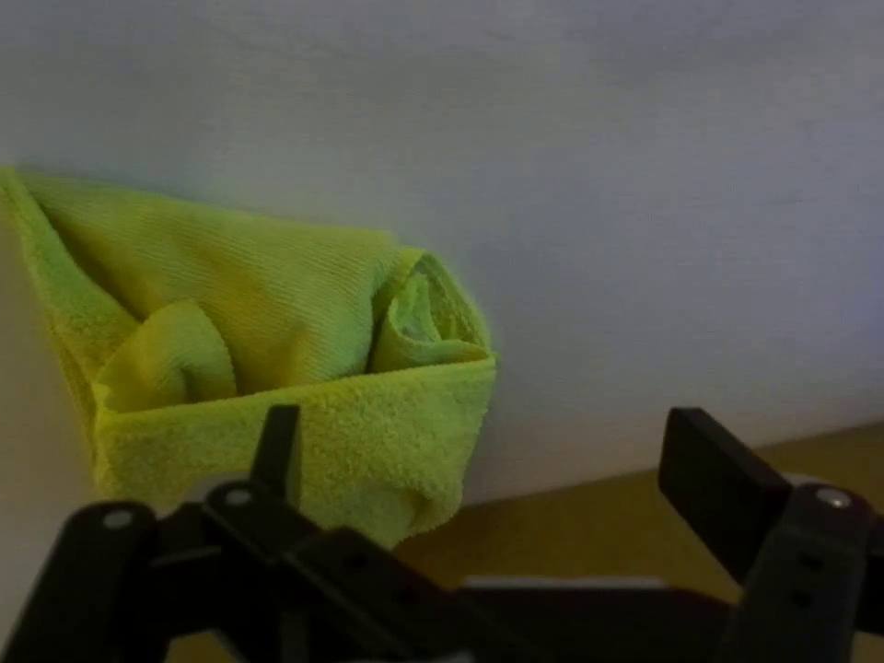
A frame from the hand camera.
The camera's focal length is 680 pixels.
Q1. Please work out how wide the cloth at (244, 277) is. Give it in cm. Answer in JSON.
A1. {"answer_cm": 9.4}

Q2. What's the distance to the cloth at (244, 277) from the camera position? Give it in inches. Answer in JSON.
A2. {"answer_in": 8.9}

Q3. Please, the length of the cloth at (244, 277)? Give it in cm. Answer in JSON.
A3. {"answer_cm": 16.2}

